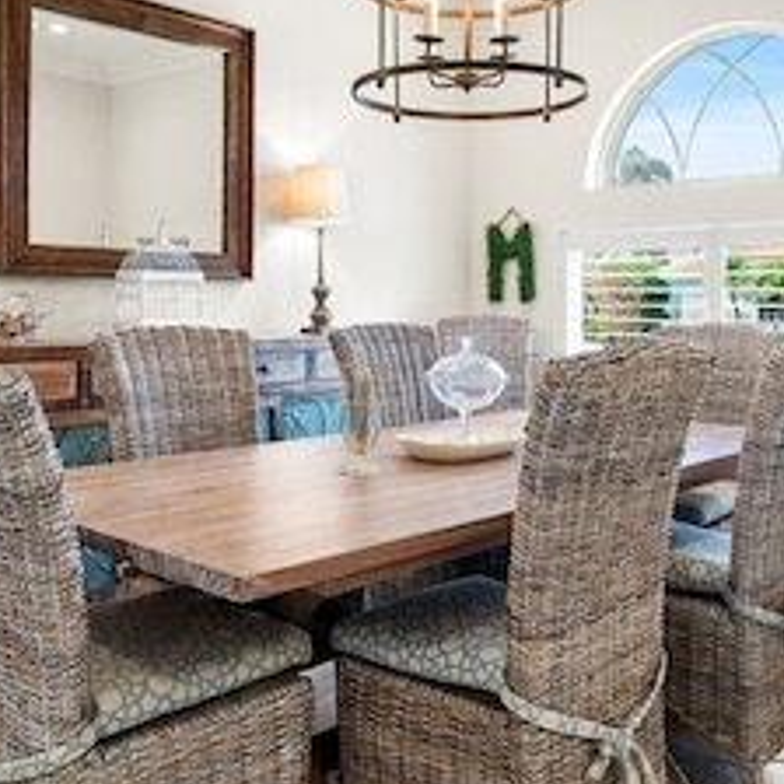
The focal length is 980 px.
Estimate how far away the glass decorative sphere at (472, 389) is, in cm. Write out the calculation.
Endpoints: (442, 355), (491, 408)
True span ≈ 19.0 cm
Span in pixels = √((491 - 442)² + (408 - 355)²) = 72 px
Distance = focal length × true span / span in pixels = 980 × 19.0 / 72 = 258.6 cm
